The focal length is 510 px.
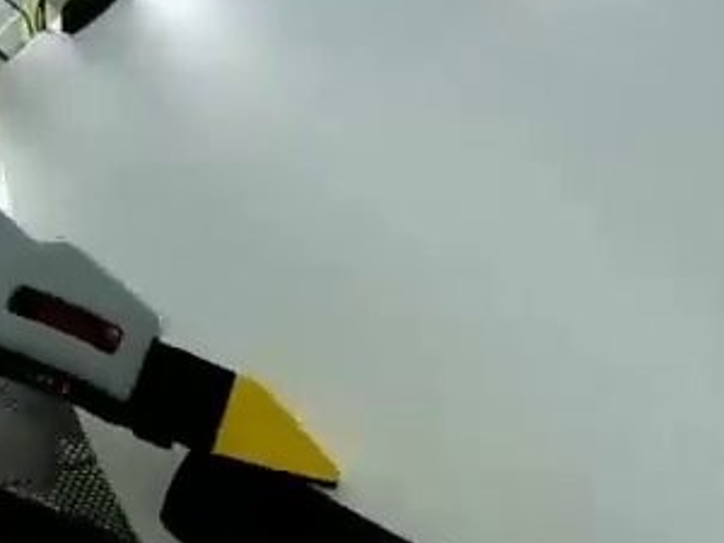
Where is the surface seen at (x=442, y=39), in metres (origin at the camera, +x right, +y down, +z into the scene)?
(0.040, -0.128, 0.254)

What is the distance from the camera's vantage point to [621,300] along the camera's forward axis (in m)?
0.152

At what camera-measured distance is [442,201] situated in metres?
0.193

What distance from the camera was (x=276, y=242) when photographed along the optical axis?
0.671ft

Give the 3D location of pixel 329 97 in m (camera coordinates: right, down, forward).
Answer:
(-0.017, -0.089, 0.248)

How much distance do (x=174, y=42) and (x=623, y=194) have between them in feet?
1.104

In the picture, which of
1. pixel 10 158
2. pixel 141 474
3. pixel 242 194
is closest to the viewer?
pixel 141 474

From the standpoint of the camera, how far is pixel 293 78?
0.880 ft

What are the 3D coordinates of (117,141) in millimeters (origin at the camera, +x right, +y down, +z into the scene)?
(-155, -91, 295)

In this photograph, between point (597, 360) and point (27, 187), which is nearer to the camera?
point (597, 360)

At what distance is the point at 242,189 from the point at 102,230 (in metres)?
0.087

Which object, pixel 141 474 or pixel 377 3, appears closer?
pixel 141 474

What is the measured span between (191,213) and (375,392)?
0.129 m

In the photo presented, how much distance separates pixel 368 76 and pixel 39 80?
415 millimetres

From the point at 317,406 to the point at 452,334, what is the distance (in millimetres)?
50

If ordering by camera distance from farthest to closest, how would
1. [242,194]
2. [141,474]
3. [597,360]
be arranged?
1. [242,194]
2. [141,474]
3. [597,360]

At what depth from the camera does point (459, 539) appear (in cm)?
12.8

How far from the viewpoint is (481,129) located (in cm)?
20.9

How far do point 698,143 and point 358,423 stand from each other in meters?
0.180

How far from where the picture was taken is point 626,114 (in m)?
0.195

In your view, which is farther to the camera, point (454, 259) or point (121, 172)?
point (121, 172)

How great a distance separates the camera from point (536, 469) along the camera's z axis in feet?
0.435

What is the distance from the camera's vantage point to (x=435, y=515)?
0.439 ft
